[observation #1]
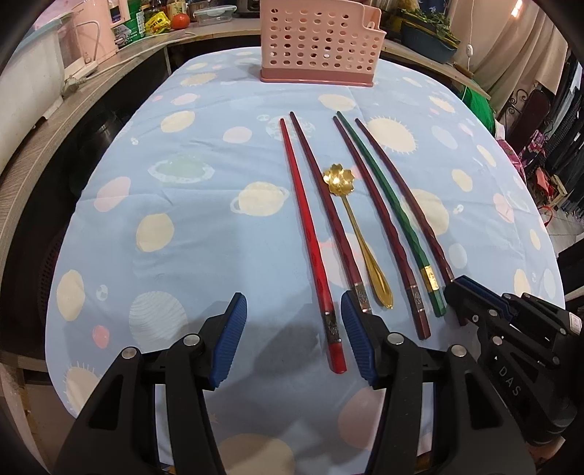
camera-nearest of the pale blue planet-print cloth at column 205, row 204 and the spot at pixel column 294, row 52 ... The pale blue planet-print cloth at column 205, row 204.
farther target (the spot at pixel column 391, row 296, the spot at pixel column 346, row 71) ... The spot at pixel column 346, row 71.
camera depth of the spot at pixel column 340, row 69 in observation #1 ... 26 centimeters.
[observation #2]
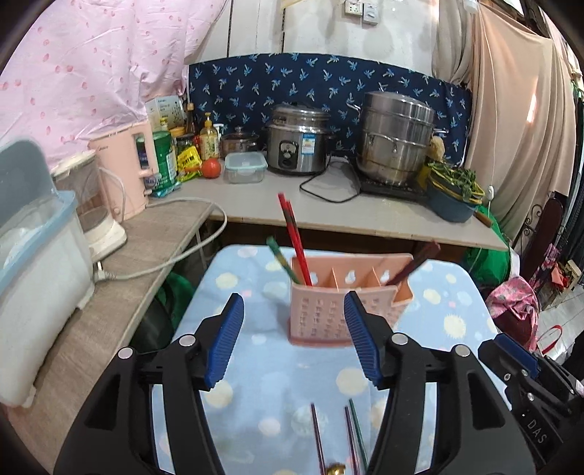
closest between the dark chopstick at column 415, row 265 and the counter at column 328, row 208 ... The dark chopstick.
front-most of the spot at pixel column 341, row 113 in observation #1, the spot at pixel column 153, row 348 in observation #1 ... The spot at pixel column 153, row 348 in observation #1.
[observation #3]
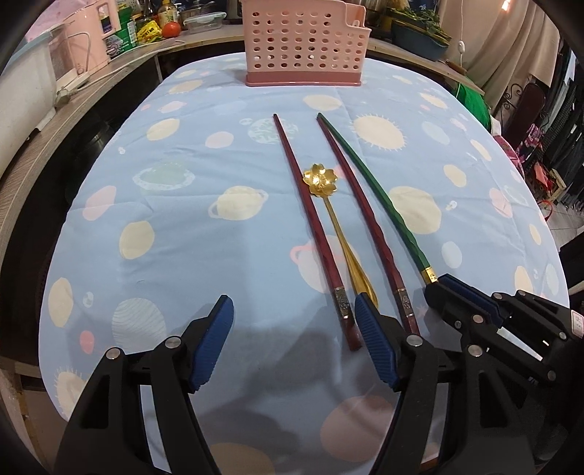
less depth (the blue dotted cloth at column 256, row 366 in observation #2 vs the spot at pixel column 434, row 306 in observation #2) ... The blue dotted cloth at column 256, row 366 in observation #2.
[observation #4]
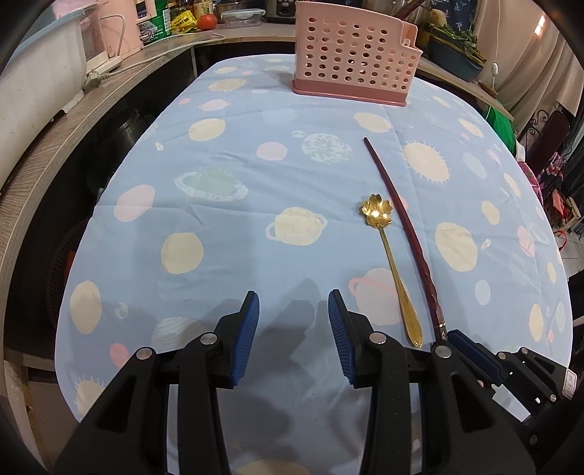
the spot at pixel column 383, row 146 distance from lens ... 22 centimeters.
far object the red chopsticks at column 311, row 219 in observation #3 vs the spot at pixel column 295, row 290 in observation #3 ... The red chopsticks at column 311, row 219 in observation #3.
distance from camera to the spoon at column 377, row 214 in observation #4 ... 17 centimeters.
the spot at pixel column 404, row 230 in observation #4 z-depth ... 17 centimeters.
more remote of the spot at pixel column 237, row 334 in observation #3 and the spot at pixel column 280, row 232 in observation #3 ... The spot at pixel column 280, row 232 in observation #3.
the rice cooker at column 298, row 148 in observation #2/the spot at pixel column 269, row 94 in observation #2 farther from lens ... The spot at pixel column 269, row 94 in observation #2.
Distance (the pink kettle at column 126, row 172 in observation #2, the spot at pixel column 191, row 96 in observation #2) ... 72 centimeters.
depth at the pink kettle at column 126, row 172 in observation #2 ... 44 centimeters.
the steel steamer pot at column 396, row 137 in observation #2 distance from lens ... 62 centimeters.
